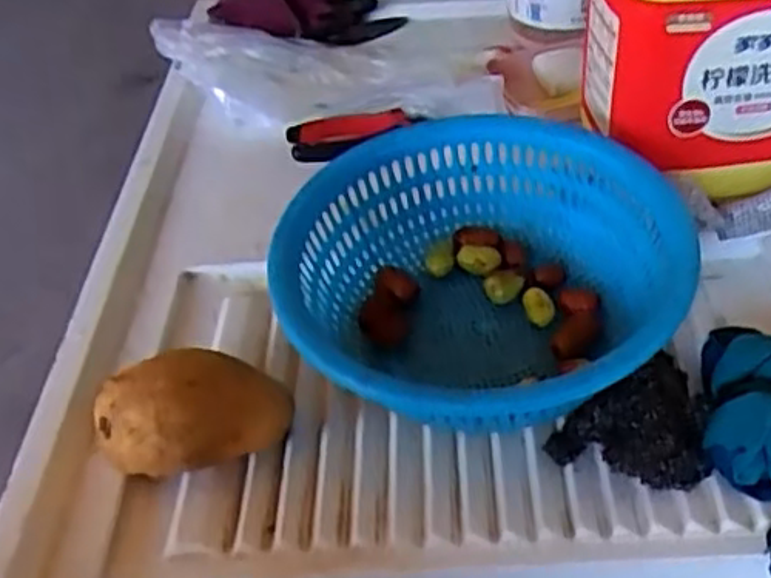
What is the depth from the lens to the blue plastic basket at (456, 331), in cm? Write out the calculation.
Edges: (267, 273), (700, 273)
Actual size across the view ≈ 28.3 cm
Size in pixels = 700 - 267 = 433 px
Focal length ≈ 910 px
Distance = focal length · actual size / size in pixels = 910 · 28.3 / 433 = 59.5 cm
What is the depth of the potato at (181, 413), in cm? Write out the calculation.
Edges: (95, 440), (289, 391)
Actual size across the view ≈ 11.8 cm
Size in pixels = √((289 - 95)² + (440 - 391)²) = 200 px
Distance = focal length · actual size / size in pixels = 910 · 11.8 / 200 = 53.7 cm
